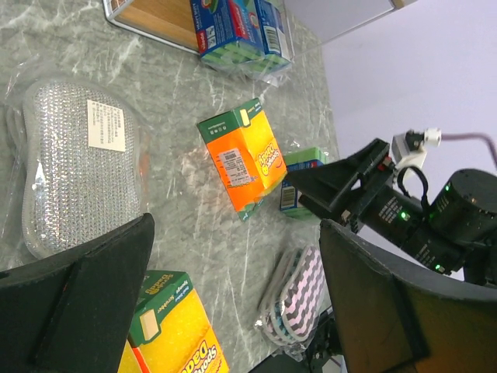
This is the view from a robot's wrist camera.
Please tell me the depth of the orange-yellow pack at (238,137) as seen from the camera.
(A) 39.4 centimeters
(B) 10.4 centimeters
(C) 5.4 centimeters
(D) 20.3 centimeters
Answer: (A)
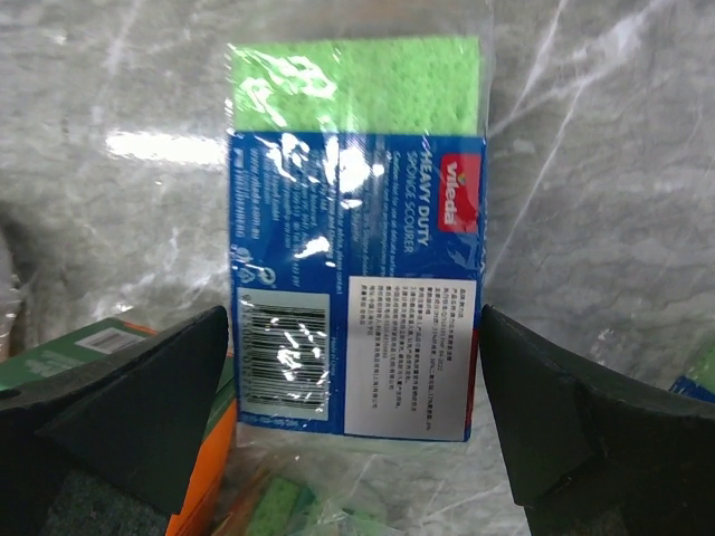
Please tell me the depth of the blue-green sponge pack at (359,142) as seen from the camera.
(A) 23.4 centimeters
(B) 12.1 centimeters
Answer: (B)
